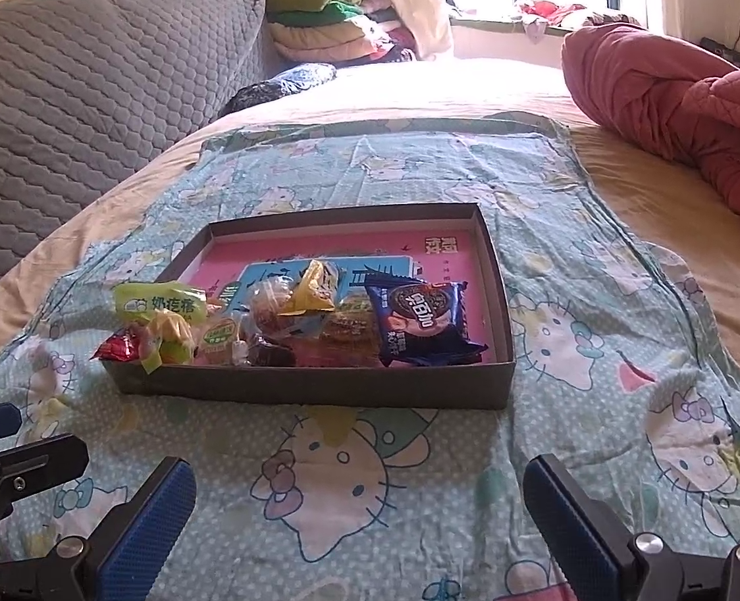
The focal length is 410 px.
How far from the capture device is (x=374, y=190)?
1.675 ft

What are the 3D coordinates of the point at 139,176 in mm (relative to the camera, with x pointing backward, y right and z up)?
(-731, -483, 277)

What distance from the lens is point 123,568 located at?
0.06 metres

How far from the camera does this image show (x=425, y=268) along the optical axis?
0.36 meters

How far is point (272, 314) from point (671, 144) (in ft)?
2.48

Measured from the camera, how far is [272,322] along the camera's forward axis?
28.1 cm

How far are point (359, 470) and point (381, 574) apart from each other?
0.06 metres

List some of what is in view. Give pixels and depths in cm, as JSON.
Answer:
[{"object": "tray", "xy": [315, 387], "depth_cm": 24.0}, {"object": "snacks", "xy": [317, 290], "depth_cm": 27.5}]

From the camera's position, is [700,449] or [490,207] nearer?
[700,449]

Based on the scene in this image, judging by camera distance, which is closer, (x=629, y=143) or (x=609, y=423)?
(x=609, y=423)

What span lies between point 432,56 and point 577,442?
245.7 centimetres

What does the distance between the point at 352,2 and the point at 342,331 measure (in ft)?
6.78

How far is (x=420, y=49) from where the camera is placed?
207.8 cm

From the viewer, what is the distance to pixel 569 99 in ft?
2.98

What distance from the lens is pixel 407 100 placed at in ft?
3.04

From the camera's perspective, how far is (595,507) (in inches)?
2.92

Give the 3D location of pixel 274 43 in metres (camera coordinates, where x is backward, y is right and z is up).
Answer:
(-1.585, -0.434, 1.218)

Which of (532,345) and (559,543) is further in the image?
(532,345)
